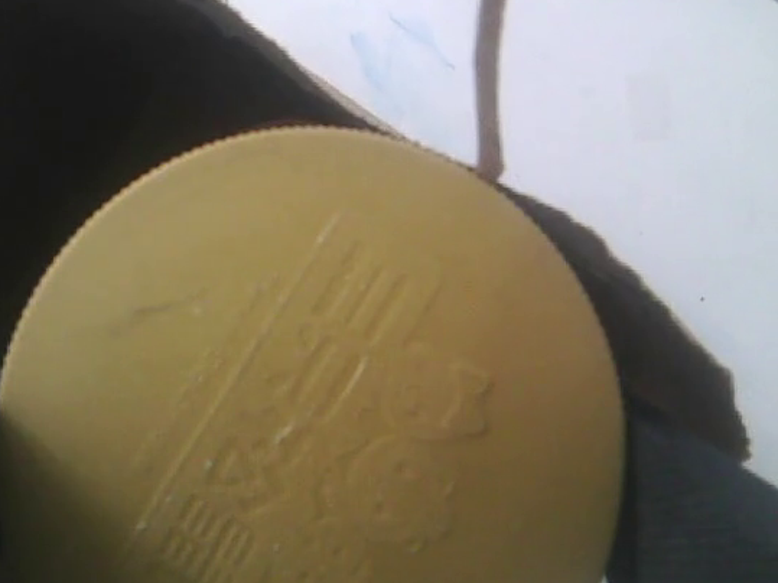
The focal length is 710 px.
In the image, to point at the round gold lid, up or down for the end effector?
Per the wrist feed, pointing the jaws at the round gold lid needs a move up.
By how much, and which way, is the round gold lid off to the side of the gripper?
Measured left/right from the fingertips, the round gold lid sits 0.4 in right.
